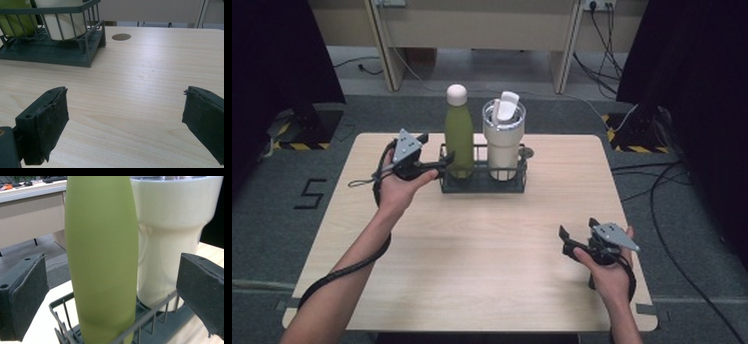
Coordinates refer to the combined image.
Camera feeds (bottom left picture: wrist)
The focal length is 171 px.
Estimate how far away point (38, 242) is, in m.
2.256
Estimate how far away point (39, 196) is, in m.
1.383
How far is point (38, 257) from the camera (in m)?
0.094
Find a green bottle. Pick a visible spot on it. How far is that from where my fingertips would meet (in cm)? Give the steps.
Where the fingertips would meet: at (113, 259), depth ≈ 11.2 cm
Green bottle: at (101, 250), depth ≈ 12.9 cm
Ahead = object depth - fingertip depth = 12.9 - 11.2 = 1.7 cm
Right of the fingertips ≈ -0.8 cm
Down from the fingertips ≈ -0.6 cm
Total distance = sqrt(ahead^2 + right^2 + down^2) = sqrt(1.7^2 + (-0.8)^2 + (-0.6)^2) = 2.0 cm
